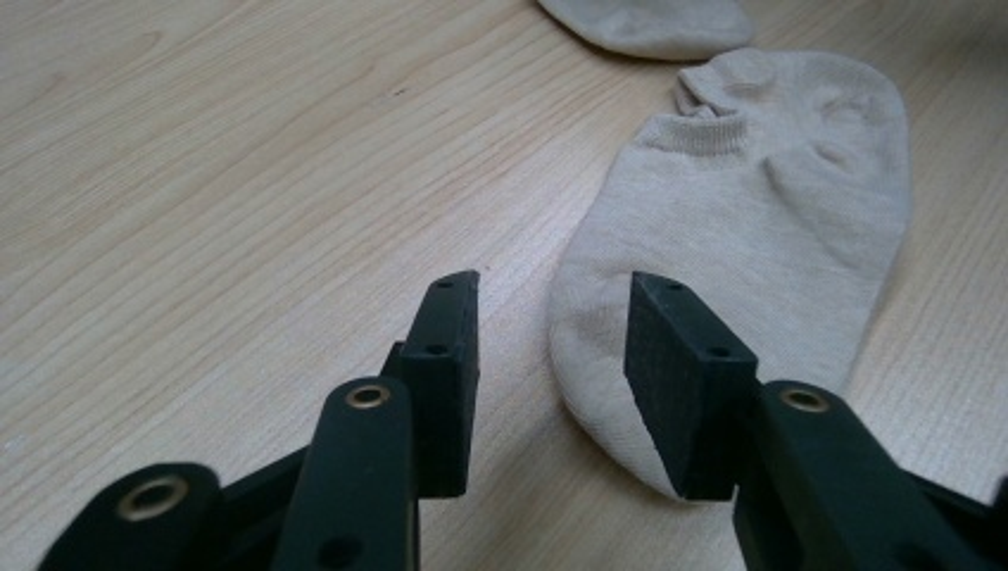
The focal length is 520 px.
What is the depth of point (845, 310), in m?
0.14
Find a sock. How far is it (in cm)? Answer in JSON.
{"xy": [750, 208], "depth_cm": 16.7}
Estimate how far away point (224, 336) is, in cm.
15.1
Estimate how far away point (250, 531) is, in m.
0.06
